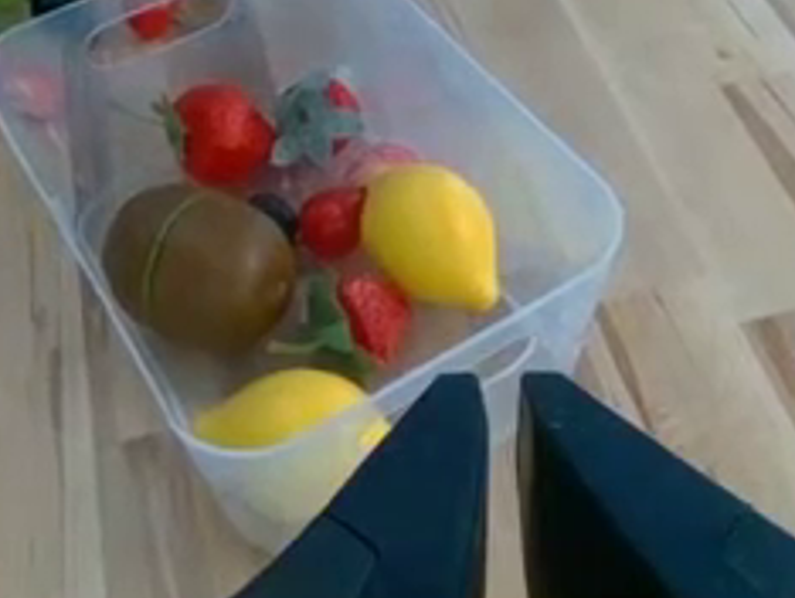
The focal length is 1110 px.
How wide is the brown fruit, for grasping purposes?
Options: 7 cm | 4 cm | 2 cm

7 cm

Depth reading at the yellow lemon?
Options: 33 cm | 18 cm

33 cm

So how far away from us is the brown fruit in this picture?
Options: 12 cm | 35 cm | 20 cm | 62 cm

35 cm

